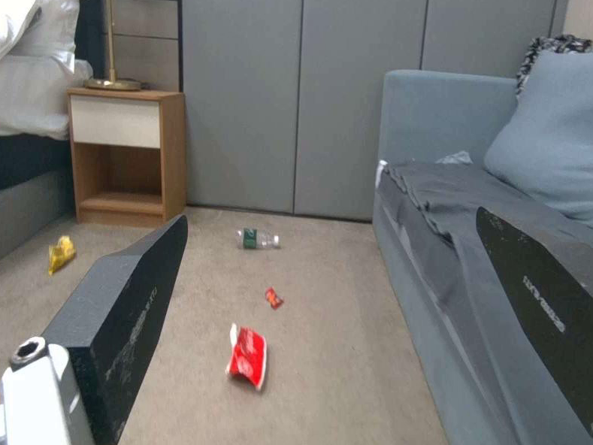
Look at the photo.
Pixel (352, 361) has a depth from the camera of 91.2cm.
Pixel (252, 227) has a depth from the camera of 157.3cm.
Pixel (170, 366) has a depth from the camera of 83.8cm.
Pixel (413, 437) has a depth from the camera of 72.4cm.
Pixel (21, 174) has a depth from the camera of 137.4cm.
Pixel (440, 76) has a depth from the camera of 143.8cm.
